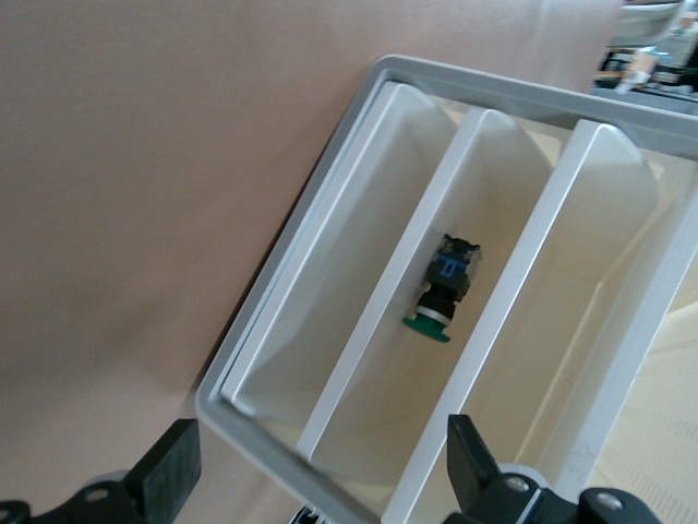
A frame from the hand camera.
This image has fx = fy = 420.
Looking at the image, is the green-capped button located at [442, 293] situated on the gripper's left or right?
right
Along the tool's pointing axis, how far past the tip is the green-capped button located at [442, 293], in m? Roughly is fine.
0.16m
